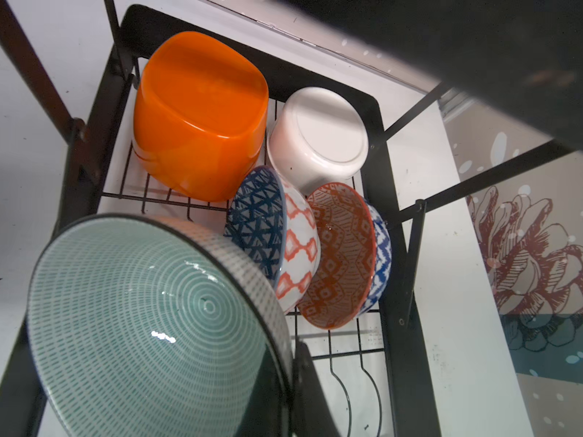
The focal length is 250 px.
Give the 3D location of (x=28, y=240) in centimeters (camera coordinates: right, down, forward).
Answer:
(-20.5, 1.6, 18.7)

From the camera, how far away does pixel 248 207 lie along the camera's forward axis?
233mm

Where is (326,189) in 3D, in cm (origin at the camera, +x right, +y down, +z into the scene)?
(3.2, -2.5, 22.8)

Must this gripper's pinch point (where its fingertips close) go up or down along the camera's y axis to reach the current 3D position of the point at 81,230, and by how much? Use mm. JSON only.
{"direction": "up", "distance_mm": 45}

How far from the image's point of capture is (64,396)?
0.106 meters

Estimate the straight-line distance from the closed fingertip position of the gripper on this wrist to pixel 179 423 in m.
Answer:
0.069

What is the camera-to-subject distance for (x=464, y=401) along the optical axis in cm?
31.2

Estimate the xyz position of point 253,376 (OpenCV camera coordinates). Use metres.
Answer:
(-0.017, 0.068, 0.113)

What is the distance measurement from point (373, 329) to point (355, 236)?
0.386 feet

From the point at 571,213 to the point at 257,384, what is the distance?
535 millimetres

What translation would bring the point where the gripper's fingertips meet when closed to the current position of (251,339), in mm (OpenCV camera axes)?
(-16, 4, 21)

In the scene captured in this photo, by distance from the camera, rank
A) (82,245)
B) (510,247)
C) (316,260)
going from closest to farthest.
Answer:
(82,245) → (316,260) → (510,247)

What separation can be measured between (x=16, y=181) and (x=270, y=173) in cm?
20.9

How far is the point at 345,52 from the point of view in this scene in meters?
0.459

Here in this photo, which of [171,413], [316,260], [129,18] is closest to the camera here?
[171,413]

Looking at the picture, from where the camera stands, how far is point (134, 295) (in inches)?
4.76

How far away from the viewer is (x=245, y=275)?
7.7 centimetres

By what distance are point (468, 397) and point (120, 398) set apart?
0.388 m

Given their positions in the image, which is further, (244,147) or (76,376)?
(244,147)

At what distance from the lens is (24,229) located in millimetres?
189

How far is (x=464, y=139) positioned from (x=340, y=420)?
566mm

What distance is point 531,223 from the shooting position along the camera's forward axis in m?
0.423

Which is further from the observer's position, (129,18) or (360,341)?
(360,341)

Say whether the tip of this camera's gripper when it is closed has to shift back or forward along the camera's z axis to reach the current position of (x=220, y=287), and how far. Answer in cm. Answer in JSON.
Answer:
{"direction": "forward", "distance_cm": 2.8}

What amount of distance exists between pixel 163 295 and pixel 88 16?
0.323 metres

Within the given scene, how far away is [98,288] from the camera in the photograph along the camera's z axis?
0.110m

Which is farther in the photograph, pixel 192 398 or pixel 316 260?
pixel 316 260
